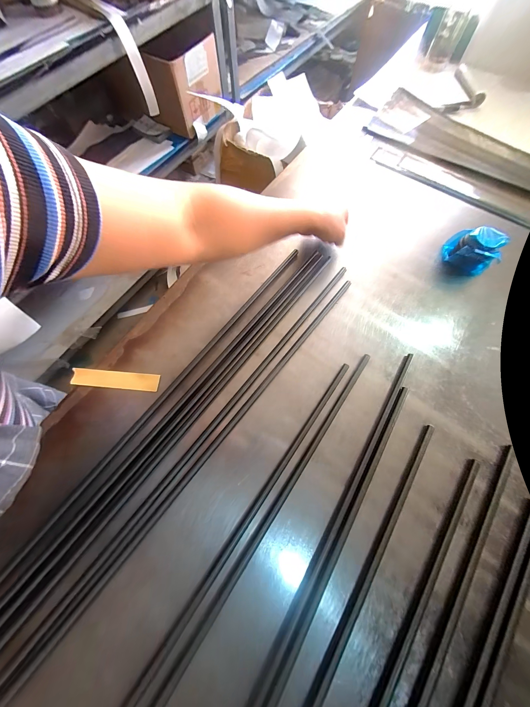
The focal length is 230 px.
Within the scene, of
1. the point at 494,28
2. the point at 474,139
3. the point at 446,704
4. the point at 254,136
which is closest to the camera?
the point at 446,704

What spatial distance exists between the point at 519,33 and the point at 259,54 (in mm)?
1532

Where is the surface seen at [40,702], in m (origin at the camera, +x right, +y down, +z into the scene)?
(-0.253, 0.393, 0.261)

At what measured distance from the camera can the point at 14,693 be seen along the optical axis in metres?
0.258

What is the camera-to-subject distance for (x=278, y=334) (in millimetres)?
406

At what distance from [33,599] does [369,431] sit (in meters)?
0.484

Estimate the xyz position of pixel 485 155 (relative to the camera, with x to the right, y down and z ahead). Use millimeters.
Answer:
(527, -474, 554)

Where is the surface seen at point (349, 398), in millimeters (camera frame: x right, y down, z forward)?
(133, 71, 367)

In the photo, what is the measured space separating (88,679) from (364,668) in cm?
31.9

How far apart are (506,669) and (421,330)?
419mm

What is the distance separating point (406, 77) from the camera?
742 millimetres

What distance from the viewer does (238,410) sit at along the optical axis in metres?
0.365

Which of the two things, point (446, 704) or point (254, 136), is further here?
point (254, 136)

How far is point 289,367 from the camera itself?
389mm

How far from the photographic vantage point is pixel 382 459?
0.337 metres

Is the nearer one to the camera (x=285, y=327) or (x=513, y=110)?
(x=285, y=327)

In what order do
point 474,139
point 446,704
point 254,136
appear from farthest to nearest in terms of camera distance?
point 254,136 > point 474,139 > point 446,704

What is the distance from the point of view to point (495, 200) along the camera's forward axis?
511mm

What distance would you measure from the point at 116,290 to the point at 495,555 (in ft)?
5.021

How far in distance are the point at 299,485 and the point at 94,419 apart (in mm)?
337

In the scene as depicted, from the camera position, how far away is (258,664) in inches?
10.68

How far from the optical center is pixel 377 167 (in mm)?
571

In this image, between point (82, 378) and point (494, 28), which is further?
point (494, 28)
